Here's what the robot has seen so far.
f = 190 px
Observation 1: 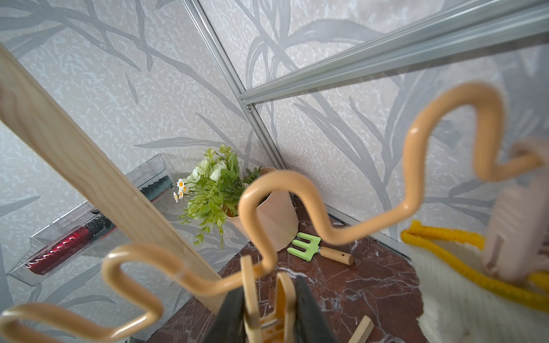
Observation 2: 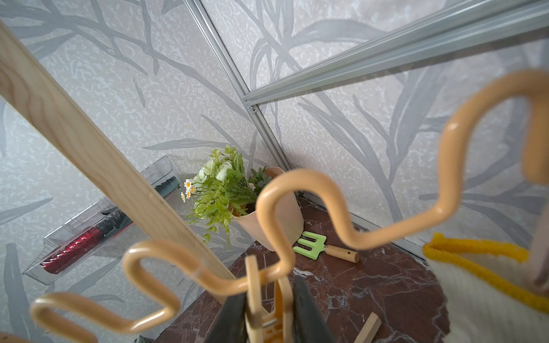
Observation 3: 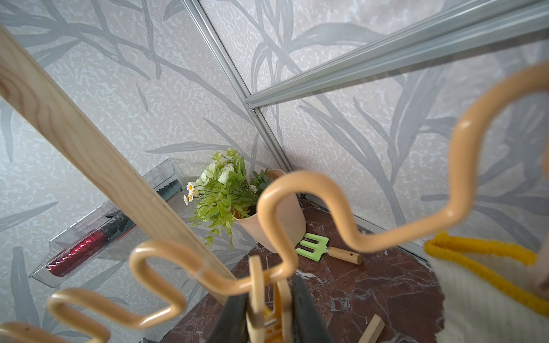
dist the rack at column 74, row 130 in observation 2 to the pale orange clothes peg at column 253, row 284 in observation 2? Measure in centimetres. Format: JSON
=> {"answer_cm": 13.9}
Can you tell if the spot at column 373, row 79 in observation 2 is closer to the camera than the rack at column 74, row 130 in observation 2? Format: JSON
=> {"answer": false}
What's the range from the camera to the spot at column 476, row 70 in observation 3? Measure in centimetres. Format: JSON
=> {"answer_cm": 19.6}
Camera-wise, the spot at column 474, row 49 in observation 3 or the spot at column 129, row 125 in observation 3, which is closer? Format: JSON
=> {"answer": "spot at column 474, row 49 in observation 3"}
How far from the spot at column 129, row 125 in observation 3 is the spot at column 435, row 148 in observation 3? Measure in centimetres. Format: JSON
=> {"answer_cm": 67.8}
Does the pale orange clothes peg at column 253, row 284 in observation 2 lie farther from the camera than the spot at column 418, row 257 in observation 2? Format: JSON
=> {"answer": false}
